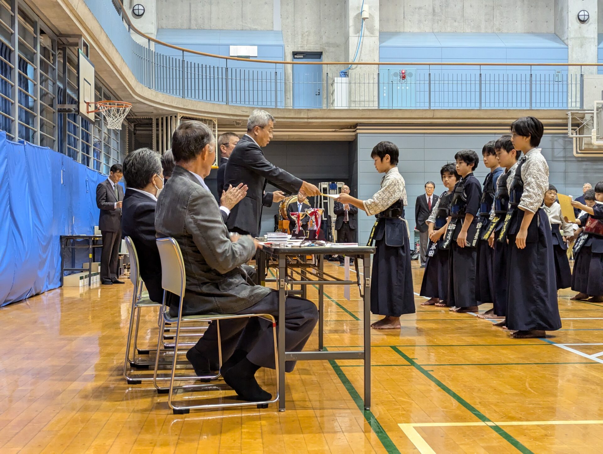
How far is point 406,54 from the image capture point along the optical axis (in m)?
15.3

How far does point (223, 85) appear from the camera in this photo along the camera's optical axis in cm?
1331

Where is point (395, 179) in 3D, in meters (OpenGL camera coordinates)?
(0.71, 0.36, -4.45)

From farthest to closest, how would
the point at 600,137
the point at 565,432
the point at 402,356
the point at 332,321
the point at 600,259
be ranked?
the point at 600,137 > the point at 600,259 > the point at 332,321 > the point at 402,356 > the point at 565,432

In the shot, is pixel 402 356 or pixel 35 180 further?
pixel 35 180

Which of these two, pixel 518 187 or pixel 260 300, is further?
pixel 518 187

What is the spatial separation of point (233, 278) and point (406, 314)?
10.3ft

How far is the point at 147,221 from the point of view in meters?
3.13

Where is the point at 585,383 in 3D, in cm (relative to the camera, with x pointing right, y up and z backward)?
(147, -81, -307)

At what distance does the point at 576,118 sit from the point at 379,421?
42.3 feet

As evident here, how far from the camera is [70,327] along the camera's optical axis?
478 cm

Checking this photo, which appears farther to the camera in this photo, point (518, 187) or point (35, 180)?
point (35, 180)

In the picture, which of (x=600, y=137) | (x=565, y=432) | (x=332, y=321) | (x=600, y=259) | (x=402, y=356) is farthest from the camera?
(x=600, y=137)

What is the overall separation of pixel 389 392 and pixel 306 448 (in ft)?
2.77

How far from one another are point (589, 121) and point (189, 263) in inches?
518

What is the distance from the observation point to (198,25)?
15656mm

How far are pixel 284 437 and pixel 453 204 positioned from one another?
384cm

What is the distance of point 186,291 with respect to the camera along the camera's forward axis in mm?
2564

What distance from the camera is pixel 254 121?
387cm

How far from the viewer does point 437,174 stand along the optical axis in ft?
45.2

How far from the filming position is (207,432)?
2.34 metres

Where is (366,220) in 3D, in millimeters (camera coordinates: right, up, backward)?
(1497, 141, -13656)

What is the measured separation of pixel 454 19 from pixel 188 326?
1394cm
